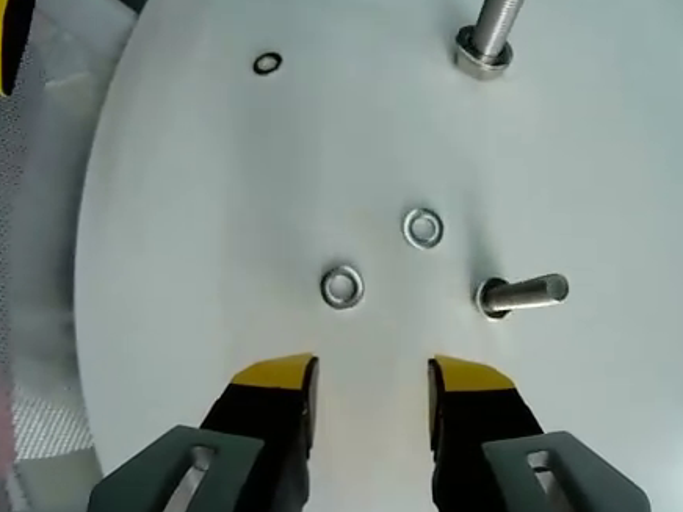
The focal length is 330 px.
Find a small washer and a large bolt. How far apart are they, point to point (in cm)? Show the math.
Small washer: pixel (420, 224), depth: about 15.4 cm
Large bolt: pixel (483, 52), depth: about 16.4 cm
Gap across the image: about 10.6 cm
Depth gap = 16.4 - 15.4 = 1.0 cm
Distance = sqrt(gap across the image^2 + depth gap^2) = sqrt(10.6^2 + 1.0^2) = 10.6 cm
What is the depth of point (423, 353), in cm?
13.7
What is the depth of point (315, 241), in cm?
15.2
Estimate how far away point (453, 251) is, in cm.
15.0
